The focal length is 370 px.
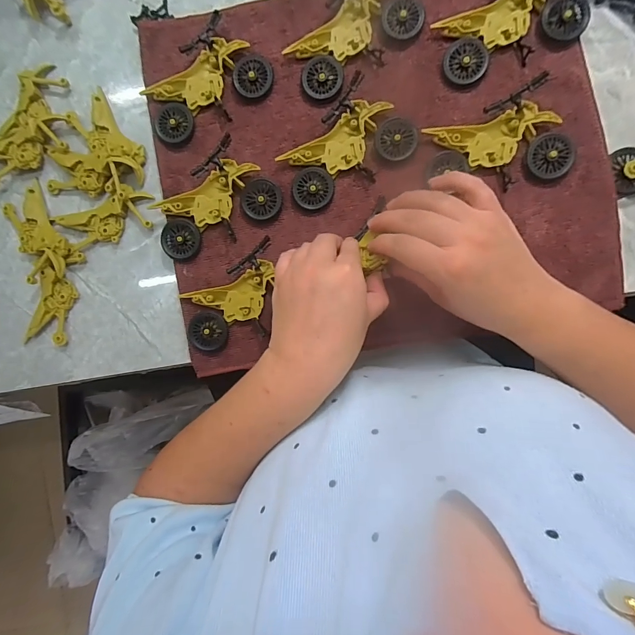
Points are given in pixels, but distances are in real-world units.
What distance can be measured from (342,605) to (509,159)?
0.350 metres

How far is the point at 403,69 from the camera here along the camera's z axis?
1.124 ft

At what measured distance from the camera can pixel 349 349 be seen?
26.2 centimetres

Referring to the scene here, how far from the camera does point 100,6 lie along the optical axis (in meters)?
0.353

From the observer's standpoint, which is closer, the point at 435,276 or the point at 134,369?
the point at 435,276

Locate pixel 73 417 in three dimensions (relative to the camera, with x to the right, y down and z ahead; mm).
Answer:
(-599, 244, 836)

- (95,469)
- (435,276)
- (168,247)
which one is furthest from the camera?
(95,469)

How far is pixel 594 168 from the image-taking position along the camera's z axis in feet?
1.098

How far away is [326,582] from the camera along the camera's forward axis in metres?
0.174

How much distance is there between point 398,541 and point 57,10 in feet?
1.714

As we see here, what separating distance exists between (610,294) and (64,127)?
0.529 metres

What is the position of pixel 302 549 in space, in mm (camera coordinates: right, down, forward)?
(-9, 121, 188)

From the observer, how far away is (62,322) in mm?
345

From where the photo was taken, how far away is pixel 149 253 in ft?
1.149

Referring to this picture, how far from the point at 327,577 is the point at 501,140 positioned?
0.353 meters

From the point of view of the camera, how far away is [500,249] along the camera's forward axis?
0.260 m

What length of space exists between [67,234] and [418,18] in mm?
381

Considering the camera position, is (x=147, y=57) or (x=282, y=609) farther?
(x=147, y=57)

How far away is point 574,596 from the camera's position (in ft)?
0.531

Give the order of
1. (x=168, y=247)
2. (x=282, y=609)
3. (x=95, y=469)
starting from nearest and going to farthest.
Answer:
(x=282, y=609)
(x=168, y=247)
(x=95, y=469)

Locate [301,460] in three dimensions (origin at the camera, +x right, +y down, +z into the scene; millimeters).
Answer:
(-12, 95, 240)

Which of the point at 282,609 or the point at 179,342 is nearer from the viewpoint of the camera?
the point at 282,609

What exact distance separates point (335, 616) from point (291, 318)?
0.543ft
